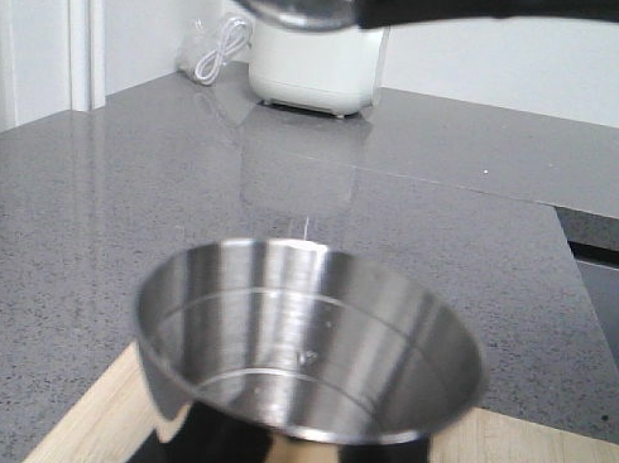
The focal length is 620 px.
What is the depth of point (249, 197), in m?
0.636
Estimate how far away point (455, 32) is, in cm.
120.4
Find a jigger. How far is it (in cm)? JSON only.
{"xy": [297, 361], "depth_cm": 10.5}
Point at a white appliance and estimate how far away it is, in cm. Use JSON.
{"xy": [315, 71], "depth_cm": 94.0}
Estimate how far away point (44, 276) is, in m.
0.444
